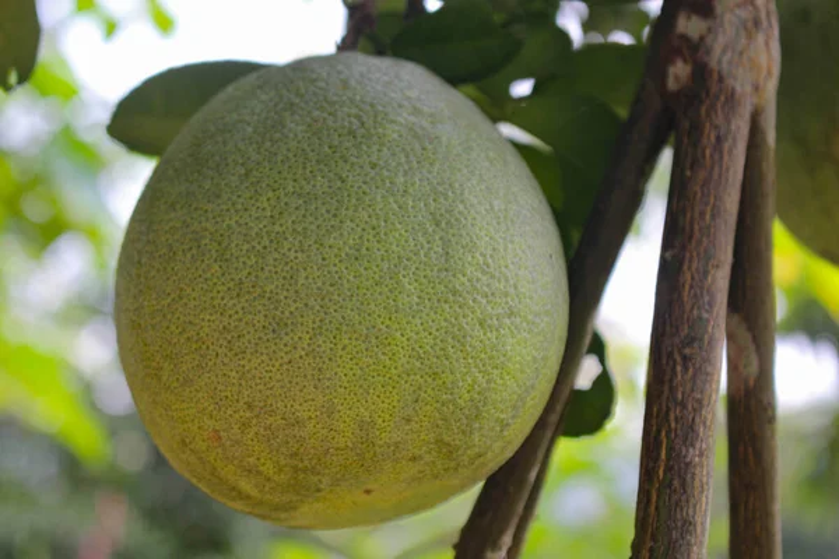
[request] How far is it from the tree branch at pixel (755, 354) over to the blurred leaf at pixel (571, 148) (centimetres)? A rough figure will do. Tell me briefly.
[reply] Looks like 11 cm.
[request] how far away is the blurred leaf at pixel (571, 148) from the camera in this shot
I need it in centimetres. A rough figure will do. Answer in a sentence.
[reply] It's about 50 cm away.
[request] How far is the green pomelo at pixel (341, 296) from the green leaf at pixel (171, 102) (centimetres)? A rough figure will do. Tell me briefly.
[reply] Around 16 cm.
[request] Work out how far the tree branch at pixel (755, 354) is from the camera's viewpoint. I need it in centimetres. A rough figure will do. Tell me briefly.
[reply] Somewhere near 45 cm.
